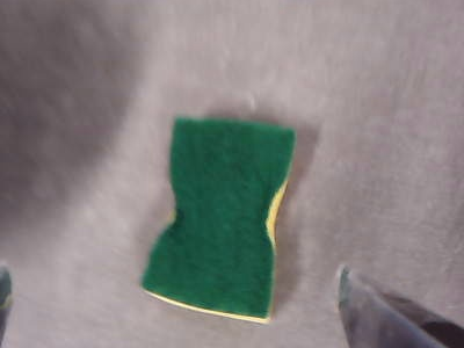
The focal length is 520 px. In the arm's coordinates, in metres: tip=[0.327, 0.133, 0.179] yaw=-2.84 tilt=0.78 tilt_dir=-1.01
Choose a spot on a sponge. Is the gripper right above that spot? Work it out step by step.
Sponge: at (211, 261)
Where the gripper would land: (243, 336)
Gap right in the picture ≈ -0.011 m
Gap up in the picture ≈ 0.033 m
Picture right, in the arm's axes = (cos(yaw), sin(yaw)) = (cos(-2.84), sin(-2.84)) = (-0.955, -0.297)
Picture up, in the arm's axes = (-sin(yaw), cos(yaw)) = (0.297, -0.955)
Move = gap right × picture right + gap up × picture up = -0.011 × (-0.955, -0.297) + 0.033 × (0.297, -0.955) = (0.020, -0.028) m
New position = tip + move = (0.327, 0.133) + (0.020, -0.028) = (0.347, 0.105) m
Distance to move = √(0.020² + (-0.028)²) = 0.034 m
Lined up (within 0.02 m)? 0.034 ≥ 0.02, so no
